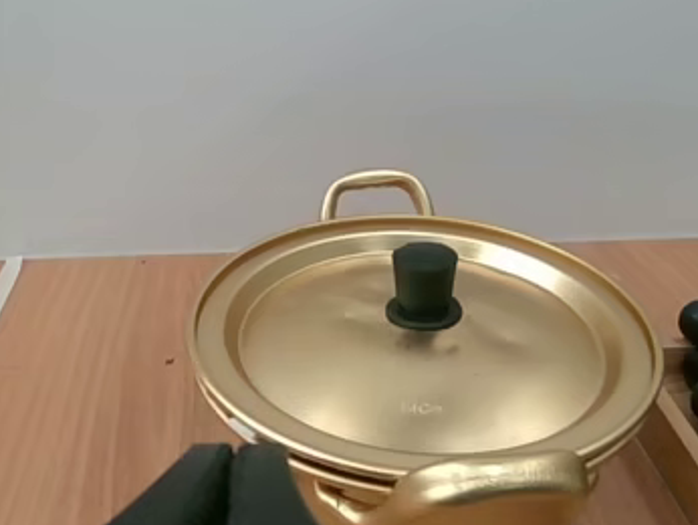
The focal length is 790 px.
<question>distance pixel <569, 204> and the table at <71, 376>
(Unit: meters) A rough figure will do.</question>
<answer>~0.32 m</answer>
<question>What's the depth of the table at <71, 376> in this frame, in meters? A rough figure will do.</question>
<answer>Its depth is about 0.38 m.</answer>
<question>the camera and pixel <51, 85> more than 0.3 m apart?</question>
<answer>yes</answer>
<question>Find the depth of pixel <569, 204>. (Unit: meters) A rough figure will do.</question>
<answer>The depth is 0.51 m.</answer>
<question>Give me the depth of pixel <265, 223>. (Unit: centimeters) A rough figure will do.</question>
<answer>The depth is 49 cm.</answer>
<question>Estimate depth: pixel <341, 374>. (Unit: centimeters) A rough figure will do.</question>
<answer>About 26 cm from the camera.</answer>
